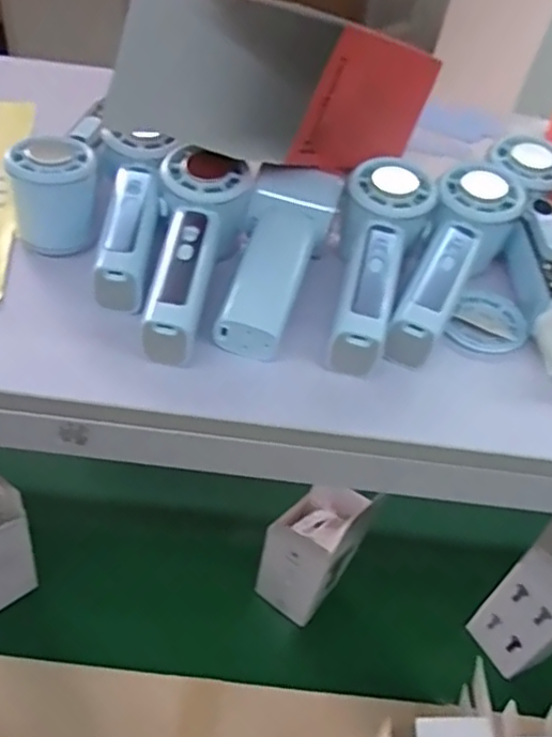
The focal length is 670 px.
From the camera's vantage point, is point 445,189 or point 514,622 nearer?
point 445,189

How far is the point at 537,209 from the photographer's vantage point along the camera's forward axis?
0.488 metres

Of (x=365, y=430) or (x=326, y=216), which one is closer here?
(x=365, y=430)

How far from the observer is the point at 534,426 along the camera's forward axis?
1.385 feet

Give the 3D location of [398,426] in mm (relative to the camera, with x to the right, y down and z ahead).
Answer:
(73, 36, 417)

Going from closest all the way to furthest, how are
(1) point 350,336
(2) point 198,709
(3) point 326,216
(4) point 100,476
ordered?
(1) point 350,336
(3) point 326,216
(2) point 198,709
(4) point 100,476

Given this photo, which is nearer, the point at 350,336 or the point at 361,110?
the point at 350,336

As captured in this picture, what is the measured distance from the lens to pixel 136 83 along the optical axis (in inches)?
15.75

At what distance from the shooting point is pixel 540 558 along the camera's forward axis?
0.699 meters

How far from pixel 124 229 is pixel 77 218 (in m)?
0.045

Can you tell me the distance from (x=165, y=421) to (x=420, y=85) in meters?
0.318

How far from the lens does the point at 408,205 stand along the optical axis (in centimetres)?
45.2

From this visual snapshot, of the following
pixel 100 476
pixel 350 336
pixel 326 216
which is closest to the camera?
pixel 350 336

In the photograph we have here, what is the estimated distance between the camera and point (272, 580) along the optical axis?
73.5 cm

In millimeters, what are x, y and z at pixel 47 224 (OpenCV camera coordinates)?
(-153, -95, 446)

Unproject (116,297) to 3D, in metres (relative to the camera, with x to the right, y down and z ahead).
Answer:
(-0.100, -0.043, 0.417)

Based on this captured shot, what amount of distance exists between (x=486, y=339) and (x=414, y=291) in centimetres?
6.4

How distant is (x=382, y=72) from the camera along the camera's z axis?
0.455 m

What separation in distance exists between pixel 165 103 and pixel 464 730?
1.673ft

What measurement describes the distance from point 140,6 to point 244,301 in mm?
164

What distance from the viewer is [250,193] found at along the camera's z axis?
1.497ft

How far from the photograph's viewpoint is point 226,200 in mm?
443

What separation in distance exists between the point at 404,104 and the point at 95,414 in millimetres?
320
